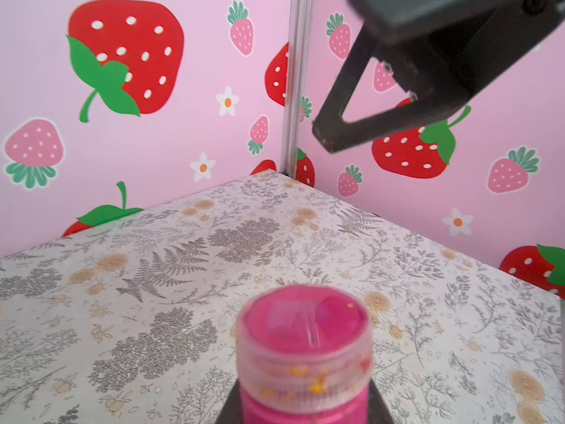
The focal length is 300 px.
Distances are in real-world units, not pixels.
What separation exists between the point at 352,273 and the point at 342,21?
533 millimetres

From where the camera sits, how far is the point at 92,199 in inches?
23.05

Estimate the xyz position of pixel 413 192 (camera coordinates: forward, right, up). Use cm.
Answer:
(67.4, 31.1, 4.2)

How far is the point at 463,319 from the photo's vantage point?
1.413ft

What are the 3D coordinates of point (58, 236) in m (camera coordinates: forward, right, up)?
(0.566, -0.381, -0.038)

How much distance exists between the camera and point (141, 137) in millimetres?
604

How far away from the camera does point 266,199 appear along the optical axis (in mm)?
733

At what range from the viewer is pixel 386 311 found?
43.7cm

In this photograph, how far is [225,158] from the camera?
30.28 inches

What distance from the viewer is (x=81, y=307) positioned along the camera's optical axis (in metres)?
0.43

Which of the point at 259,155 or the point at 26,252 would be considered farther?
the point at 259,155

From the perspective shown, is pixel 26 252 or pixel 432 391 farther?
pixel 26 252

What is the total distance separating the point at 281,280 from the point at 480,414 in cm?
30.7

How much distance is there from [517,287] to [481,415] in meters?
0.28

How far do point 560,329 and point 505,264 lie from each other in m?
0.18

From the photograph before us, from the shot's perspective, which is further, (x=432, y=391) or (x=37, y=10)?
(x=37, y=10)

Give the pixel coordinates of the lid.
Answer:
(303,336)

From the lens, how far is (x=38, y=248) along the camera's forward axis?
21.06 inches
